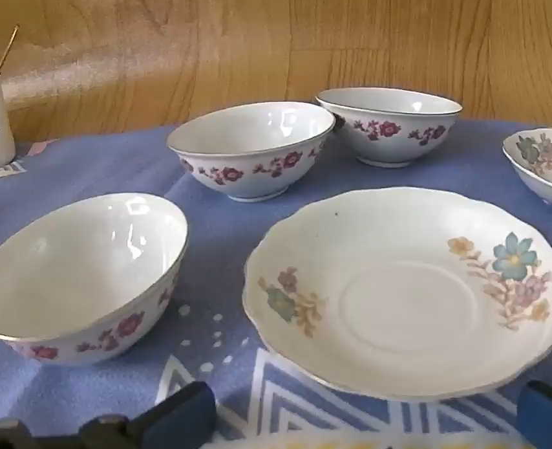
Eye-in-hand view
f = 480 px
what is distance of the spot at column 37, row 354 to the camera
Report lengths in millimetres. Somewhere near 144mm.
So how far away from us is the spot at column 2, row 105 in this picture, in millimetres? I'd say 405mm.
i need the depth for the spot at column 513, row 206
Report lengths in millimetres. Roughly 233mm.
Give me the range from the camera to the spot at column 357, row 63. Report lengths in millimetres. I'd estimate 414mm.
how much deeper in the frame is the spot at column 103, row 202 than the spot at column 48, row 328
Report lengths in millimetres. My estimate is 31mm.
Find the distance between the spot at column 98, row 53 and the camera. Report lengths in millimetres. I'd estimate 463mm.
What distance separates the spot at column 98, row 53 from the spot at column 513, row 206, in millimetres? About 427mm apart.
